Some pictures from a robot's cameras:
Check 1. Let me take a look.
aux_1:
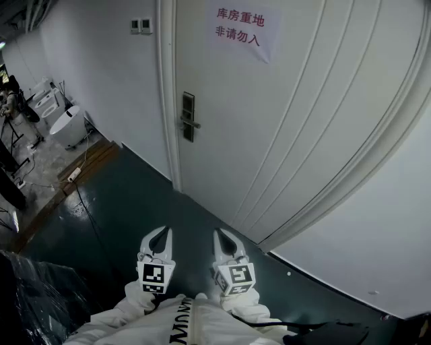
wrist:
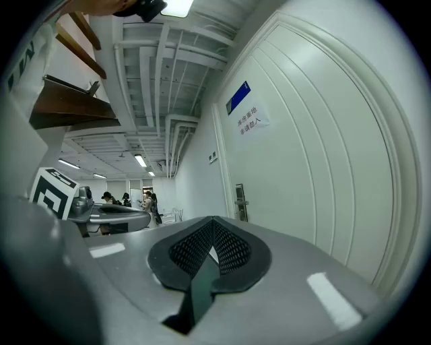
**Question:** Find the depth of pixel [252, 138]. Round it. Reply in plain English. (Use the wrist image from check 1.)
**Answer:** I'd estimate 59 centimeters.

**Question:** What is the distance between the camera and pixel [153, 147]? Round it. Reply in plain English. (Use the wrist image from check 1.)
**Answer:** Around 245 centimeters.

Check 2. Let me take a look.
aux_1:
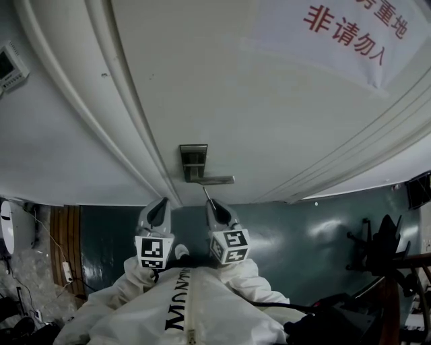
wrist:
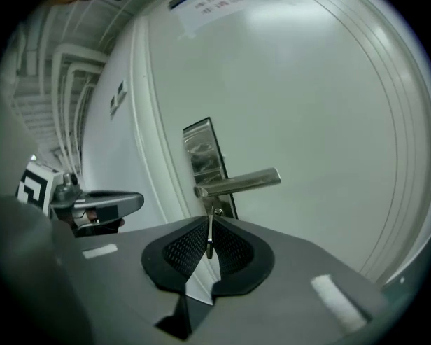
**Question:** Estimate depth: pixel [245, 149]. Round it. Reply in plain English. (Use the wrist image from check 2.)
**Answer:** It's 18 centimeters away.

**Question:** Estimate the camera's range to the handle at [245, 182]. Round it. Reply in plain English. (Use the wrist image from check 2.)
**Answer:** About 14 centimeters from the camera.

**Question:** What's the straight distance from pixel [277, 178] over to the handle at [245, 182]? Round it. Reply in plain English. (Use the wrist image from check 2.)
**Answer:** My estimate is 4 centimeters.

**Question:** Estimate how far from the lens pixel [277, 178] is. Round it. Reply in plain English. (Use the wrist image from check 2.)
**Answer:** Around 12 centimeters.

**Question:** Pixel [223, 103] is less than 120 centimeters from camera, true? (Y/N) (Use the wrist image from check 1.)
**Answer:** Y

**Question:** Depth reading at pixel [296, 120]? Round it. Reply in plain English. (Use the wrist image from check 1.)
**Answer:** 34 centimeters, roughly.

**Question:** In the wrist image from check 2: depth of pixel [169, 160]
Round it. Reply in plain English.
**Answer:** Approximately 26 centimeters.

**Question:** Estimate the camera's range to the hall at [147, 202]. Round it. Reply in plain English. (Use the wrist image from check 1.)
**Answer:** The camera is 273 centimeters from the hall at [147, 202].

